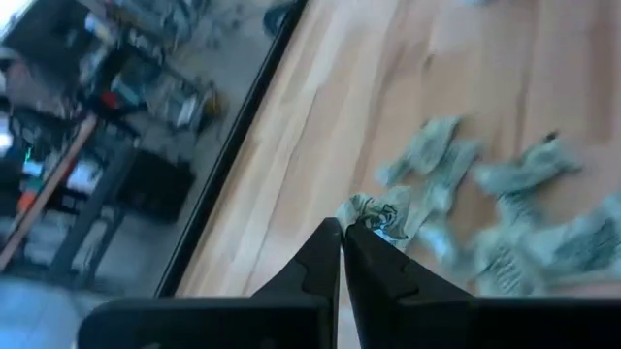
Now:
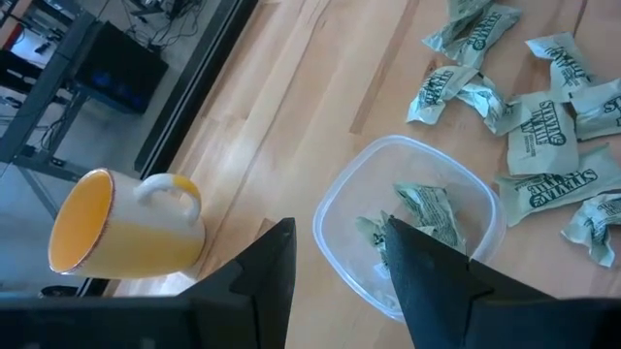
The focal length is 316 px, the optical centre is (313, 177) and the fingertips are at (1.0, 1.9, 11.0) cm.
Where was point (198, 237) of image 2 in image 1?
out of view
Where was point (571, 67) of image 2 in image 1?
[516, 206]
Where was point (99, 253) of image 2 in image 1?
out of view
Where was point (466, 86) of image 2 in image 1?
[423, 227]
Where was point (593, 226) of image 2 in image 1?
out of view
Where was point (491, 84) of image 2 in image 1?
[446, 226]
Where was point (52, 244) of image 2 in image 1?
out of view
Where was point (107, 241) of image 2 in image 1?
out of view
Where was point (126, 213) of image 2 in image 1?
out of view
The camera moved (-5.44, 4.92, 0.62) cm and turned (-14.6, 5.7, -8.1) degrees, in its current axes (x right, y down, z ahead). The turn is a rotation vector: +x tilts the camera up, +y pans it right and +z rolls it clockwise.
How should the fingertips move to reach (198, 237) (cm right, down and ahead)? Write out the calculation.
Same point in image 1: out of view, so can't triangulate
Depth by eye ≈ 30.2 cm
Right of the camera = (x − centre x) × depth / focal length = (198 − 313) × 30.2 / 316 = -11.0 cm
Down from the camera = (y − centre y) × depth / focal length = (237 − 177) × 30.2 / 316 = 5.7 cm
From the fingertips = (right, down, depth) − fingertips = (-11.0, 5.7, 30.2) − (1.0, 1.9, 11.0) = (-12.0, 3.8, 19.2) cm
Is that point where the fingertips would close? no
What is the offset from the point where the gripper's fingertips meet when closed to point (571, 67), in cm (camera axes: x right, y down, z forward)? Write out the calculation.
Same point in image 1: (516, 206)
Lens distortion: small
Corrected for the turn = (516, 206) rotated by (14.6, -5.7, 8.1) degrees = (474, 151)
Disparity in x = 474 − 571 = -97 px
Pixels from centre = 474 − 313 = 161 px
Depth = (focal length × move right − pixels from centre × move ahead) / disparity = (316 × (-5.44) − 161 × 0.62) / (-97) = (-1719.04 − 99.82) / (-97) = -1818.86 / (-97) = 18.8 cm
Right of the camera ≈ 15.6 cm
Down from the camera ≈ -6.7 cm
From the fingertips = (right, down, depth) − fingertips = (15.6, -6.7, 18.8) − (1.0, 1.9, 11.0) = (14.6, -8.6, 7.8) cm
Is that point where the fingertips would close? no
